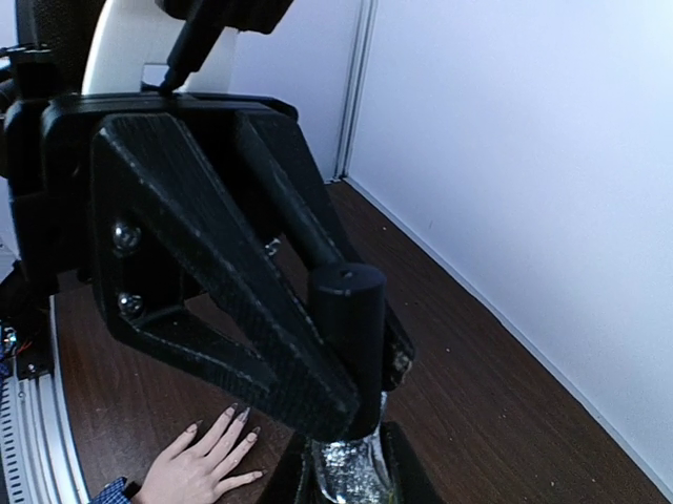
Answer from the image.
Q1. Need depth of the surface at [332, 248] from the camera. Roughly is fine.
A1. 8 cm, roughly.

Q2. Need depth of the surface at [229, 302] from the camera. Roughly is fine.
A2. 6 cm, roughly.

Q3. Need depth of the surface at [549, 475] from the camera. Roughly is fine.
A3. 39 cm, roughly.

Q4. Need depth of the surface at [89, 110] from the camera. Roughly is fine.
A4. 6 cm, roughly.

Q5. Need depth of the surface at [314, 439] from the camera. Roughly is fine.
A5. 7 cm, roughly.

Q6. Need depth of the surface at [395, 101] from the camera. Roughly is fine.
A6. 71 cm, roughly.

